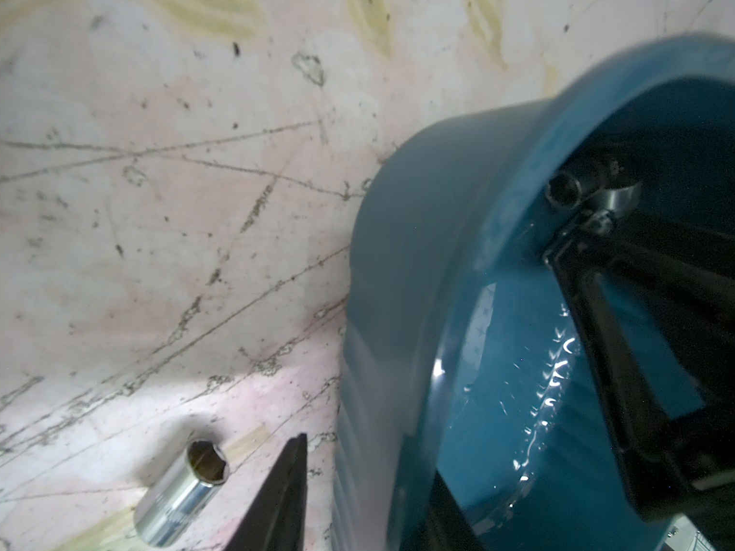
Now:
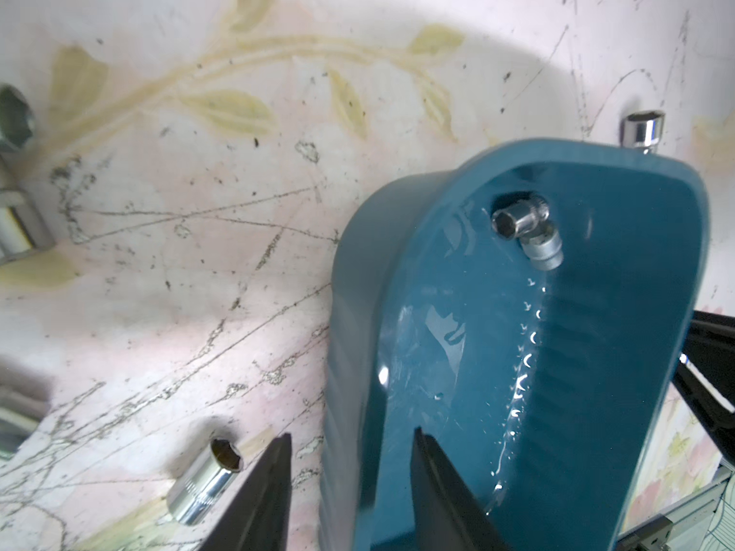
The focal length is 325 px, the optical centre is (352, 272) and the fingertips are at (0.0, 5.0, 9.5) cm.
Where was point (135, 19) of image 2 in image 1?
out of view
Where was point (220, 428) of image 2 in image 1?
[200, 427]
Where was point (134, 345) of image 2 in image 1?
[78, 329]
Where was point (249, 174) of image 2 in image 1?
[228, 97]
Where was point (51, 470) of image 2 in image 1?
out of view
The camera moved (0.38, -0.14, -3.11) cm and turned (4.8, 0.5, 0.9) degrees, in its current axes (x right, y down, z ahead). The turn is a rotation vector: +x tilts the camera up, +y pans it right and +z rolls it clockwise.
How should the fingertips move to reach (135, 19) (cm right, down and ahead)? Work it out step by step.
Match in image 1: out of view, so can't triangulate
Depth by eye ≈ 9.6 cm
Right of the camera ≈ -6.4 cm
Down from the camera ≈ -7.0 cm
From the fingertips = (right, down, depth) − fingertips = (-6.4, -7.0, 9.6) − (0.0, 5.0, 9.5) = (-6.4, -12.0, 0.1) cm
Would the fingertips close on that exact spot? no
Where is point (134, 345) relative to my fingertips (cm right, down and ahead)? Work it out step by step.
Match in image 1: (78, 329)
Lens distortion: small
Without the rotation = (78, 329) rotated by (-4.8, -0.5, -0.9) degrees = (69, 363)
Shift in x = 69 − 134 = -65 px
Pixels from centre = 69 − 352 = -283 px
Depth = (focal length × move right − pixels from centre × move ahead) / shift = (325 × 0.38 − (-283) × (-3.11)) / (-65) = (123.5 − 880.13) / (-65) = -756.63 / (-65) = 11.6 cm
Right of the camera ≈ -7.8 cm
Down from the camera ≈ 2.4 cm
From the fingertips = (right, down, depth) − fingertips = (-7.8, 2.4, 11.6) − (0.0, 5.0, 9.5) = (-7.8, -2.6, 2.1) cm
Would the fingertips close on that exact spot? no
